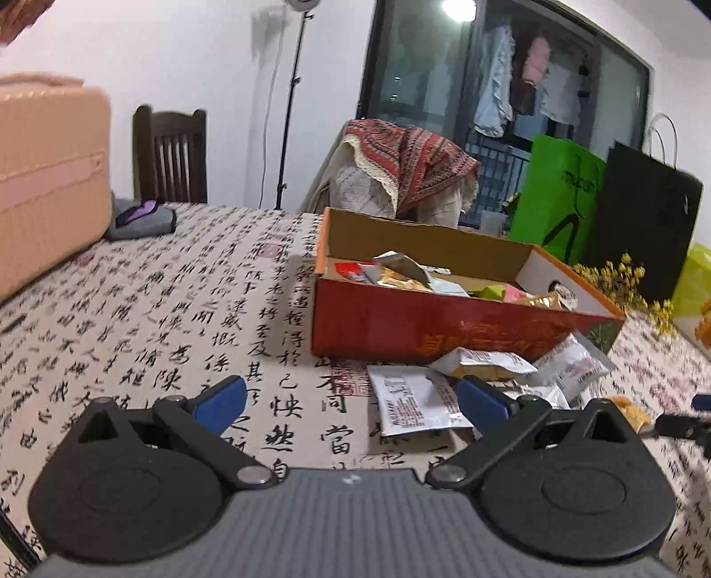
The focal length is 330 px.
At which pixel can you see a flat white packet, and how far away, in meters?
[413, 404], 0.211 meters

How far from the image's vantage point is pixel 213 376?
0.22 meters

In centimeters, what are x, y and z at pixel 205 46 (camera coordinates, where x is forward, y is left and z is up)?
(83.6, 52.0, 88.0)

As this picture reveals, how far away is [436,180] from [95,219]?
1.05 metres

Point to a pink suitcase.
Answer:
[49,178]

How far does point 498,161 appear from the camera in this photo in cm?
342.6

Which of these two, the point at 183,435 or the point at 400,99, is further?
the point at 400,99

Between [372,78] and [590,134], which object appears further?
[590,134]

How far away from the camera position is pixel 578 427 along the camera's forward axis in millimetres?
71

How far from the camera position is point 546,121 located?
3.09m

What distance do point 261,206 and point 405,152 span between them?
0.96 meters

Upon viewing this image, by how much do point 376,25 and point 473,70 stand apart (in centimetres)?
65.5

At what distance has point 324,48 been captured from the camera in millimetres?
1415

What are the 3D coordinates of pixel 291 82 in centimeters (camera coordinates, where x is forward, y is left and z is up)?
(139.7, 30.8, 106.5)

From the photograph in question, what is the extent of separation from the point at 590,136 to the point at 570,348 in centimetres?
254.9

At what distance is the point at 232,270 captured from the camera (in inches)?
15.01

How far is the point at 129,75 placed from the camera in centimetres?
51.7

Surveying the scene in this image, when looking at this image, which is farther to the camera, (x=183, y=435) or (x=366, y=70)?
(x=366, y=70)

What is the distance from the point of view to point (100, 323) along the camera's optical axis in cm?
24.3

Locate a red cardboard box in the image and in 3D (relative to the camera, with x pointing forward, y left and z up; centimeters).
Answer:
(426,324), at (25.2, -5.7, -2.2)
